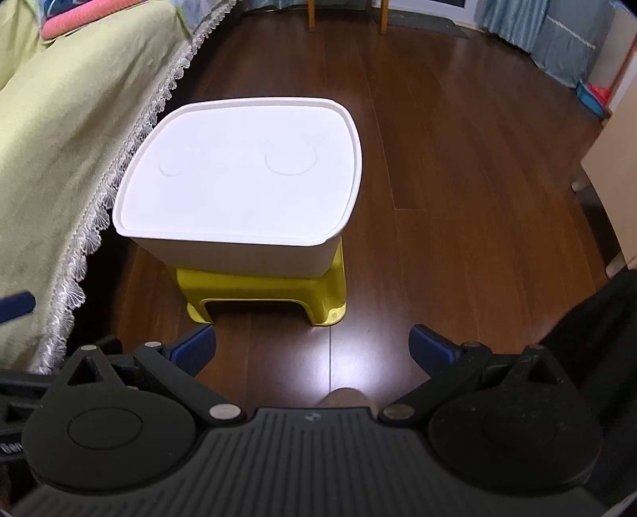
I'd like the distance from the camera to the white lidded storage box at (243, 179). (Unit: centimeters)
35 cm
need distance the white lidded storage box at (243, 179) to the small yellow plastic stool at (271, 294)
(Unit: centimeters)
18 cm
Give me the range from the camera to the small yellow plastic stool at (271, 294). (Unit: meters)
0.44 m
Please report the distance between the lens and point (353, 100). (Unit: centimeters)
86 cm
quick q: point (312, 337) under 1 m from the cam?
Yes
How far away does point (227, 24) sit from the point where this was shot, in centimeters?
128 cm
